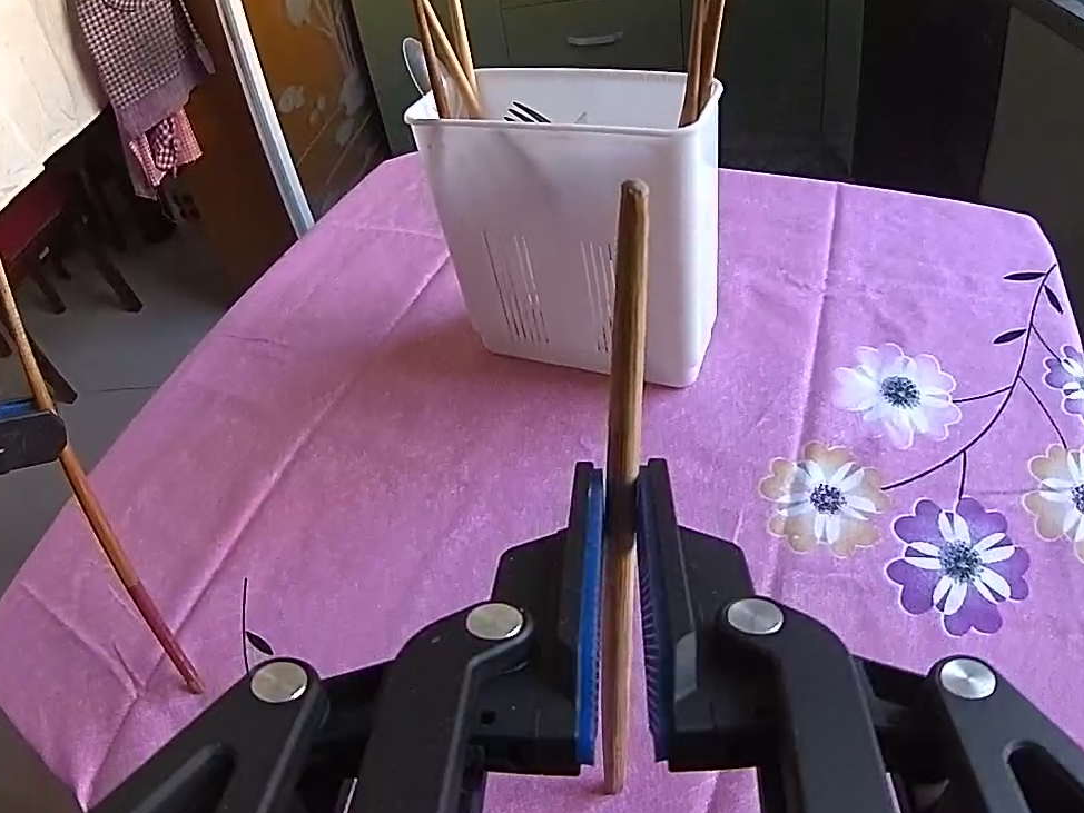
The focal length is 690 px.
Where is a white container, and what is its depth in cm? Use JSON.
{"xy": [524, 194], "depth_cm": 30.8}
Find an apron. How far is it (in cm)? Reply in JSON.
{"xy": [128, 13], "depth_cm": 97.7}
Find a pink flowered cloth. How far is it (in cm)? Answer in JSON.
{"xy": [889, 415], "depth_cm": 34.0}
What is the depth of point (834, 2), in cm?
158.4
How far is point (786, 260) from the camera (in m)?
0.45
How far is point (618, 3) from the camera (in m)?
1.65
